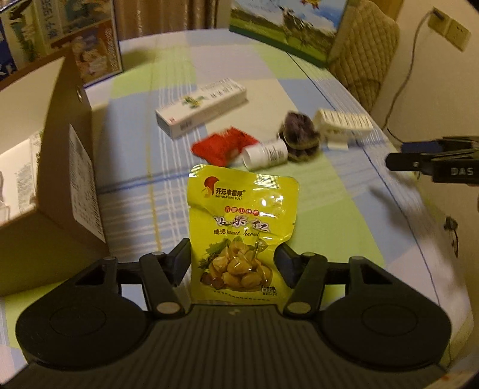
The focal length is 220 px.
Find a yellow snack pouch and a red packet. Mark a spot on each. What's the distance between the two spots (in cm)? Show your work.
Yellow snack pouch: at (242, 227), depth ≈ 14.9 cm
Red packet: at (221, 147), depth ≈ 23.7 cm
Difference in the image plane ≈ 7.4 cm
Depth difference = 23.7 - 14.9 = 8.8 cm
Straight-line distance = sqrt(difference in the image plane^2 + depth difference^2) = sqrt(7.4^2 + 8.8^2) = 11.5 cm
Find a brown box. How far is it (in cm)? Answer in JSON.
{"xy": [69, 168], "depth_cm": 14.1}
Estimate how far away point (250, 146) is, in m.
0.245
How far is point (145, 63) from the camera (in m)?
0.365
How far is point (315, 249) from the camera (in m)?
0.211
